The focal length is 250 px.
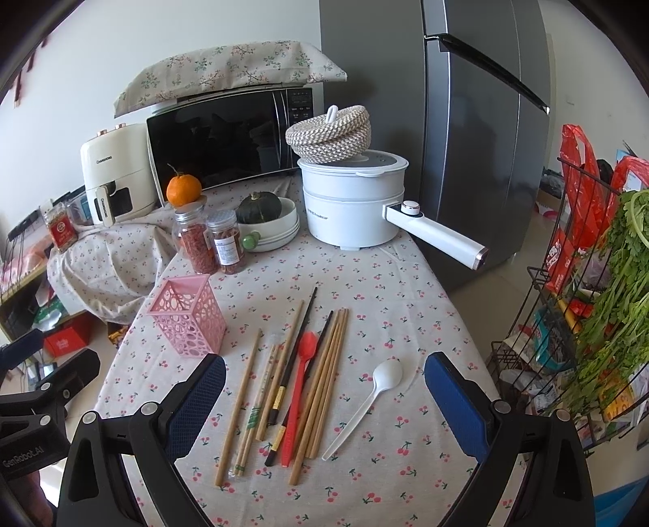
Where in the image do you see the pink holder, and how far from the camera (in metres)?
(189, 320), 0.273 metres

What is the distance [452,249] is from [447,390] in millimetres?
332

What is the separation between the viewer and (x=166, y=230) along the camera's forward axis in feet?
1.938

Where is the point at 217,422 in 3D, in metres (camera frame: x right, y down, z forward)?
(-0.133, 0.167, 0.251)

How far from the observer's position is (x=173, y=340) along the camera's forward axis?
0.986 feet

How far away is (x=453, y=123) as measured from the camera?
418 mm

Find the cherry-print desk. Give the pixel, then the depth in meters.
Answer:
(406, 308), 0.393 meters

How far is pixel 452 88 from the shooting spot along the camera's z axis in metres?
0.362

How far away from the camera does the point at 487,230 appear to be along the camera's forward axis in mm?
726

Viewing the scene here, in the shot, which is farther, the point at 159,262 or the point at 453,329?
the point at 159,262

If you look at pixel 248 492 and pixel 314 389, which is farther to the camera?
pixel 314 389

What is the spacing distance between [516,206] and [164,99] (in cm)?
121.2

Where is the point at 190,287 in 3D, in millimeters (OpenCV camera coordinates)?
(-197, 4, 324)

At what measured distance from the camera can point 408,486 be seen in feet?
0.601

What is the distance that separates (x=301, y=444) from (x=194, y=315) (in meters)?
0.194

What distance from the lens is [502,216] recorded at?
736 millimetres

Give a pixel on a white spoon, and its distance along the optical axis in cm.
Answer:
(365, 405), 26.8 cm

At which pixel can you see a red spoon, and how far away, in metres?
(300, 385), 0.284 metres

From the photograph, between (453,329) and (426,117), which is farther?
(426,117)

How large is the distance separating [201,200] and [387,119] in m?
0.531

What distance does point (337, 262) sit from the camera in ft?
1.638
